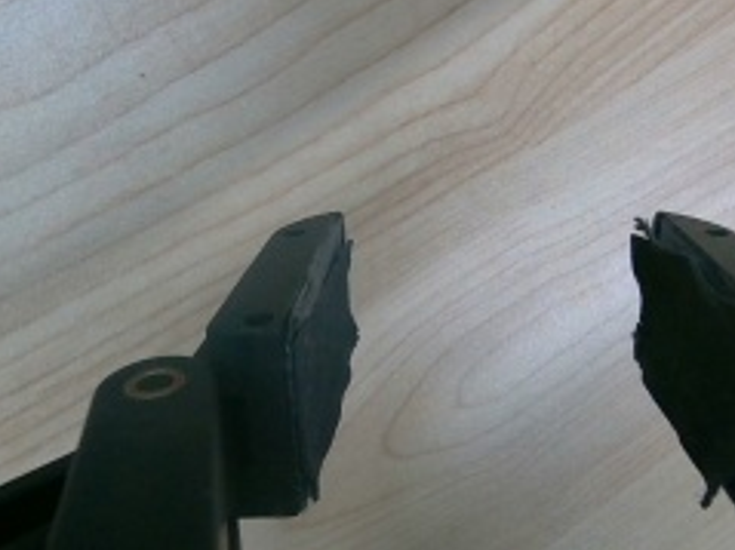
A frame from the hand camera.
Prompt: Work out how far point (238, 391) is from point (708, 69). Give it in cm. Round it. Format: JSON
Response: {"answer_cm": 15}

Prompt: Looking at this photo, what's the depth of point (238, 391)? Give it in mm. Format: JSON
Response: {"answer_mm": 80}

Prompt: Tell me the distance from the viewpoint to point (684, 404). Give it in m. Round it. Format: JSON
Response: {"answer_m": 0.09}

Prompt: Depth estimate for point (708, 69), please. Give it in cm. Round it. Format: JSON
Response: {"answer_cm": 17}

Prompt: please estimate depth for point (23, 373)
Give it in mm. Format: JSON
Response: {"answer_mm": 158}

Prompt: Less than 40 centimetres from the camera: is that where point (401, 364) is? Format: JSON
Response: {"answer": true}

